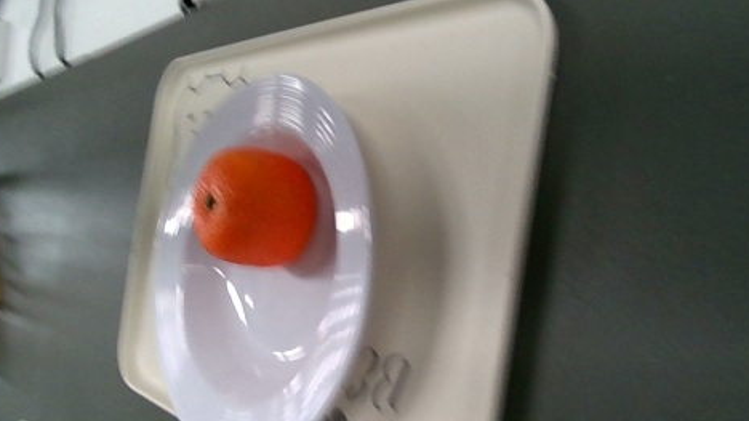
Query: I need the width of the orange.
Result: 2.7 inches
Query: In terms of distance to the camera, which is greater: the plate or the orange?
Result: the plate
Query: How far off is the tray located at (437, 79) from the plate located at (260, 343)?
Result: 7.9 inches
